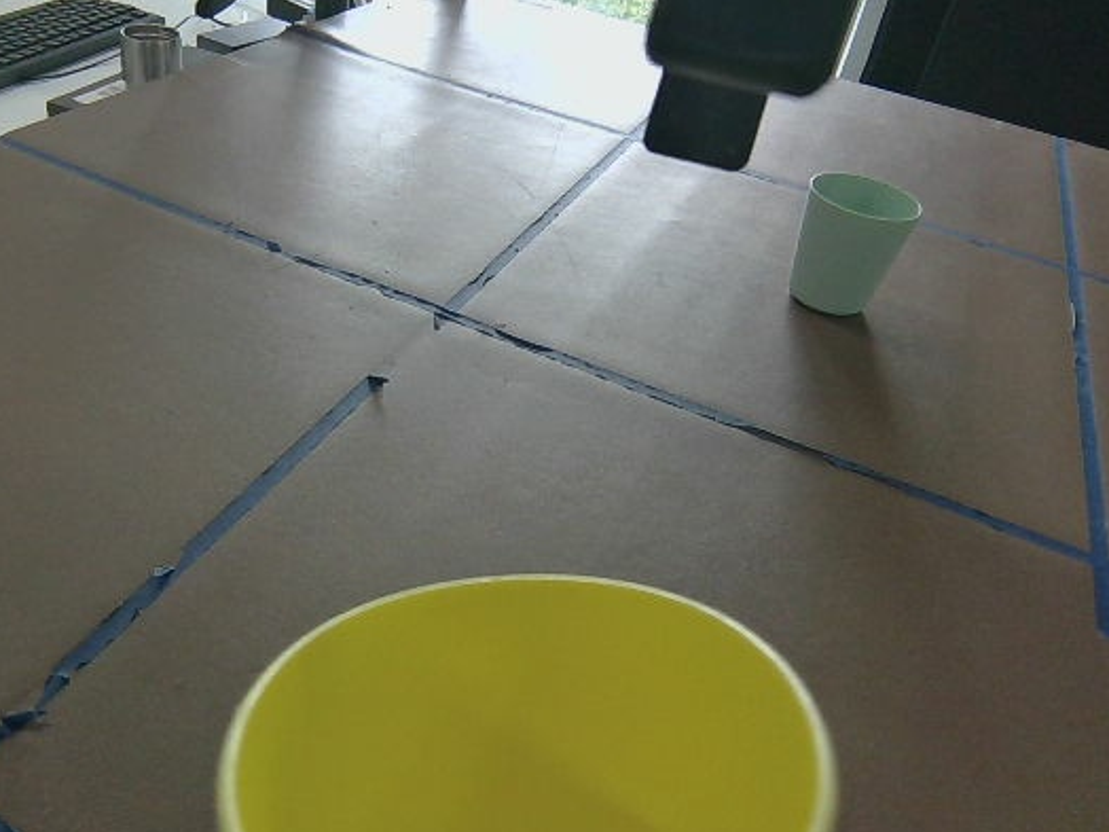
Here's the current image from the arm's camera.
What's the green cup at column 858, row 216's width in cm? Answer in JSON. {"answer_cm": 6.2}
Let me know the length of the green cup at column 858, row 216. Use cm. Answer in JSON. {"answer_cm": 10.0}
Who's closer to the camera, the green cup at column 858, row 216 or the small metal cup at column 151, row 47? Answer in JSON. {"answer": "green cup"}
